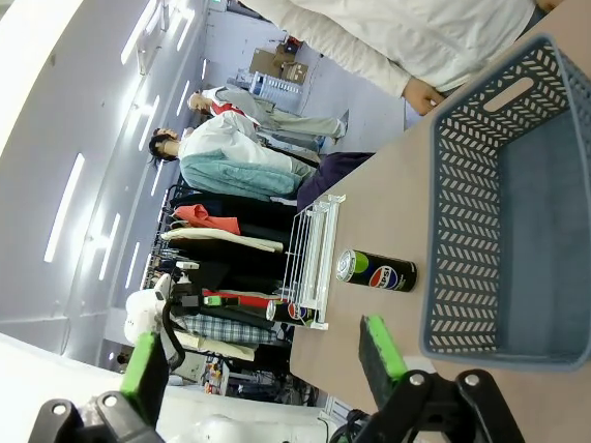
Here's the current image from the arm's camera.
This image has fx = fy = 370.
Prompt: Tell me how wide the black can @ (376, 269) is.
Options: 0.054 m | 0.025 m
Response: 0.054 m

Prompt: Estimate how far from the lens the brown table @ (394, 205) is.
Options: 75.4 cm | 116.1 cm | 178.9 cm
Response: 75.4 cm

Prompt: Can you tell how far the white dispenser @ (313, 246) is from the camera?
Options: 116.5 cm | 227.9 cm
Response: 116.5 cm

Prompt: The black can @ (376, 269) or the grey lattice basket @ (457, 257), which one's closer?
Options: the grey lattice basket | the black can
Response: the grey lattice basket

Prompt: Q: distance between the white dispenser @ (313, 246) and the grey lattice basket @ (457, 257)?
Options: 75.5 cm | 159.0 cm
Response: 75.5 cm

